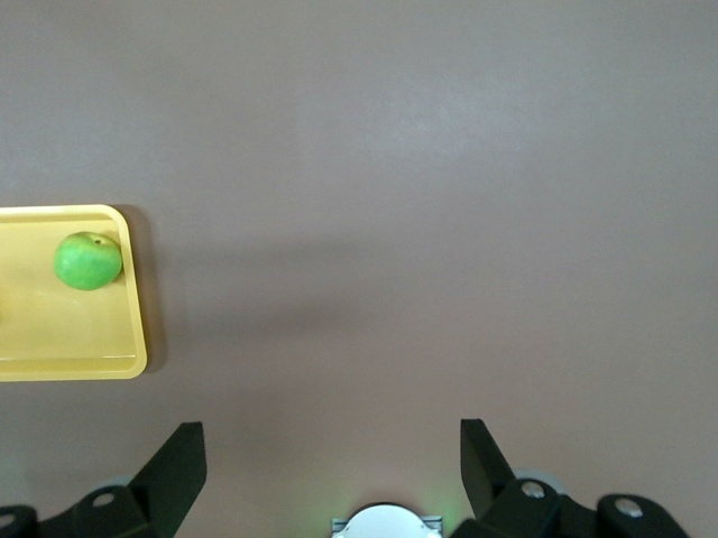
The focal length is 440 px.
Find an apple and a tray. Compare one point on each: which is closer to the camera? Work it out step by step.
Apple: at (88, 258), depth ≈ 57.3 cm
Tray: at (61, 331), depth ≈ 66.8 cm
Depths: 57.3 < 66.8
Closer to the camera: apple
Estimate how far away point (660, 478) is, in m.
0.69
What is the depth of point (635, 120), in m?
0.58
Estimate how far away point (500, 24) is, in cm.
55.6
